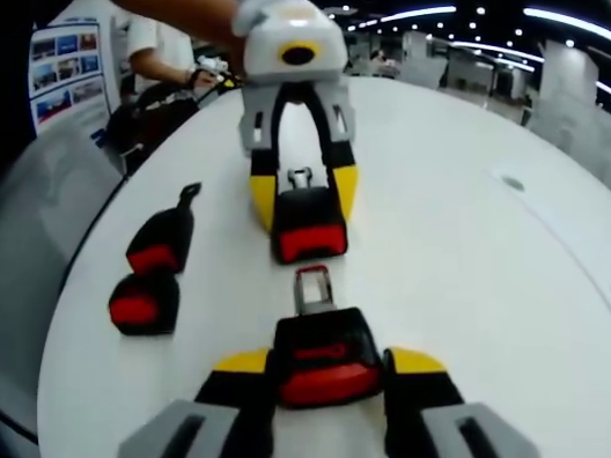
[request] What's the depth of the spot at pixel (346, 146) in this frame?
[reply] Around 185 mm.
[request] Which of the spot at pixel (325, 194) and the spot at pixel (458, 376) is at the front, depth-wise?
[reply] The spot at pixel (458, 376).
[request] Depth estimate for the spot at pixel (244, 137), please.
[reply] Around 182 mm.
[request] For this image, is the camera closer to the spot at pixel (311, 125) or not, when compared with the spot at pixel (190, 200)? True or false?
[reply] False.
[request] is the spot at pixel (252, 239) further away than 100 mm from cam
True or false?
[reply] True.
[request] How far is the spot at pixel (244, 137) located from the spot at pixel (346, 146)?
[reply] Around 81 mm.
